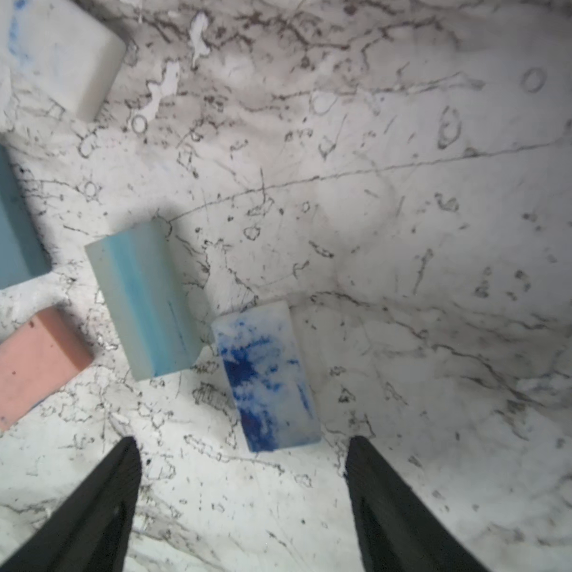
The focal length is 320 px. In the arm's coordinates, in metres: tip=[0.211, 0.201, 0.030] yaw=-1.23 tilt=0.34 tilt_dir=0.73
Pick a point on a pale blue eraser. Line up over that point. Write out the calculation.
Pale blue eraser: at (145, 302)
Where the gripper would land: (252, 432)
Error right in the picture ≈ -0.033 m
Error up in the picture ≈ 0.041 m
Picture right, in the arm's axes = (cos(yaw), sin(yaw)) = (cos(-1.23), sin(-1.23)) = (0.334, -0.942)
Picture up, in the arm's axes = (-sin(yaw), cos(yaw)) = (0.942, 0.334)
Move = error right × picture right + error up × picture up = -0.033 × (0.334, -0.942) + 0.041 × (0.942, 0.334) = (0.028, 0.045) m
Goal = tip + move = (0.211, 0.201) + (0.028, 0.045) = (0.239, 0.246) m
Length of the move = √(0.028² + 0.045²) = 0.053 m
Lined up already (within 0.02 m)? 0.053 ≥ 0.02, so no
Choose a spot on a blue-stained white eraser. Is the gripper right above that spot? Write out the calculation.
Blue-stained white eraser: at (266, 376)
Where the gripper would land: (252, 432)
Error right in the picture ≈ 0.004 m
Error up in the picture ≈ 0.019 m
Picture right, in the arm's axes = (cos(yaw), sin(yaw)) = (cos(-1.23), sin(-1.23)) = (0.334, -0.942)
Picture up, in the arm's axes = (-sin(yaw), cos(yaw)) = (0.942, 0.334)
Move = error right × picture right + error up × picture up = 0.004 × (0.334, -0.942) + 0.019 × (0.942, 0.334) = (0.019, 0.003) m
Goal = tip + move = (0.211, 0.201) + (0.019, 0.003) = (0.230, 0.204) m
Length of the move = √(0.019² + 0.003²) = 0.019 m
Lined up (within 0.02 m)? 0.019 < 0.02, so yes
